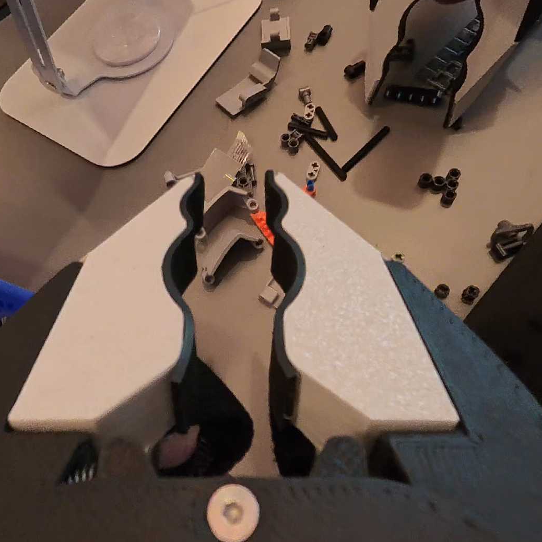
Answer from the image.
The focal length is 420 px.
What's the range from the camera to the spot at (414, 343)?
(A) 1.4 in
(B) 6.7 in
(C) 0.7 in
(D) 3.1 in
(D)
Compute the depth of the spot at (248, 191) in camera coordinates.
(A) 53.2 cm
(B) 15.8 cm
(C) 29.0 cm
(C)
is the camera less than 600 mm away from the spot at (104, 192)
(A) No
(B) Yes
(B)
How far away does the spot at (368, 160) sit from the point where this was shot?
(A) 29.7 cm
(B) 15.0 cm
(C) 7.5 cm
(A)
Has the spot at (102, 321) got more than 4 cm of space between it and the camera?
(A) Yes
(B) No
(A)
